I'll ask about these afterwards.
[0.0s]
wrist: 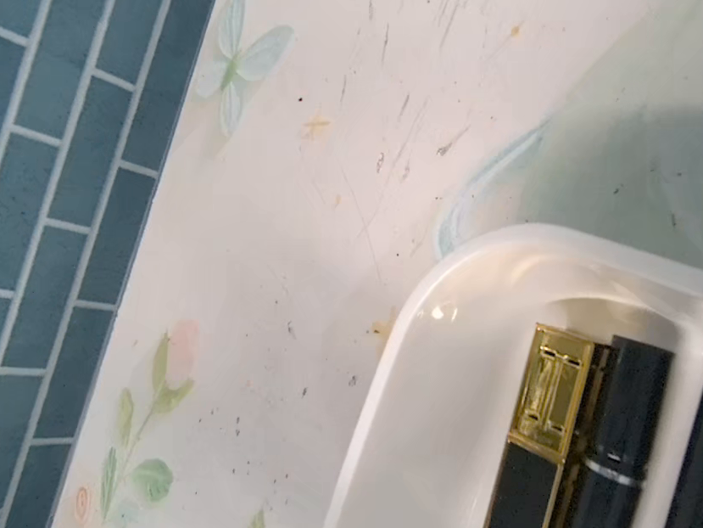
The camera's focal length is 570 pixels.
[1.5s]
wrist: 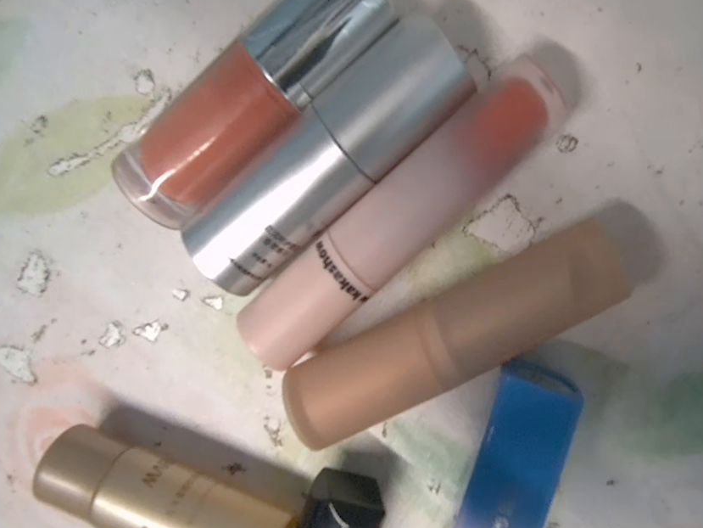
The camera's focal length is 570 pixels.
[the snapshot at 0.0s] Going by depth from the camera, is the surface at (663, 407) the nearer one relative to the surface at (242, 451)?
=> Yes.
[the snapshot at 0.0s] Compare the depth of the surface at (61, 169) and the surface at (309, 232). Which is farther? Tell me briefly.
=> The surface at (61, 169), by depth.
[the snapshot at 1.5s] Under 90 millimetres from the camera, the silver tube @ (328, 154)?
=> No.
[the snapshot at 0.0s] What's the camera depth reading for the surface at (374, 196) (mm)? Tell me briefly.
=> Estimated at 302 millimetres.
